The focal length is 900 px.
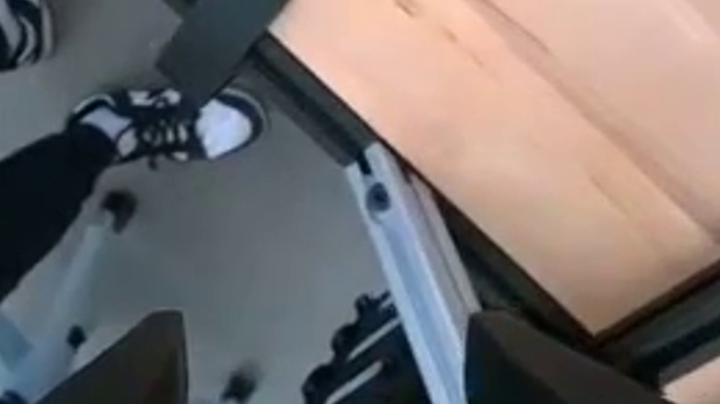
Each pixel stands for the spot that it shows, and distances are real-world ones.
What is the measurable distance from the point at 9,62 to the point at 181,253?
410mm

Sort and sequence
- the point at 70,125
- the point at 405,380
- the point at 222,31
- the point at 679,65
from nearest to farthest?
the point at 679,65, the point at 222,31, the point at 405,380, the point at 70,125

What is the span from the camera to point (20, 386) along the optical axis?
1466mm

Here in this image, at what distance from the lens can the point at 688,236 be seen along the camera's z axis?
0.316m

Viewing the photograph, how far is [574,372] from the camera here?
89 millimetres

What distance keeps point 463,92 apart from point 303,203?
1.033m

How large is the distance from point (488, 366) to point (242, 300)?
138.5cm

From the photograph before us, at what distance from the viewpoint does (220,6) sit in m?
0.313

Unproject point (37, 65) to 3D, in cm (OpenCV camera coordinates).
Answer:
(-50.0, -21.1, 133.4)

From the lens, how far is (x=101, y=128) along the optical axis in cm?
124.3

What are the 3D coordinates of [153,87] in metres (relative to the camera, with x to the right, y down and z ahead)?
(-0.308, -0.170, 1.299)

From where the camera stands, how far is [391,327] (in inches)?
19.69

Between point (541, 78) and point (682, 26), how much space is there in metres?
0.045

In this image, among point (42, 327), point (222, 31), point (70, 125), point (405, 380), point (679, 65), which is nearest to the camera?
point (679, 65)

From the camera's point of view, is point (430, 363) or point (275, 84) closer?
point (430, 363)

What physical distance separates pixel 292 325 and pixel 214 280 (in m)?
0.146

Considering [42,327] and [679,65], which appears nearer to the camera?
[679,65]

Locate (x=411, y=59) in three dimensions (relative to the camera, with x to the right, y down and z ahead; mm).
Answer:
(16, -49, 312)

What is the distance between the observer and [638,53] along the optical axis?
0.954 ft

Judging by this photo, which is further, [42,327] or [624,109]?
[42,327]

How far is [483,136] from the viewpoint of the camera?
0.319m

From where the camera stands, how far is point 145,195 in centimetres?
140.8

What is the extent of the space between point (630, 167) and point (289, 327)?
1191 millimetres
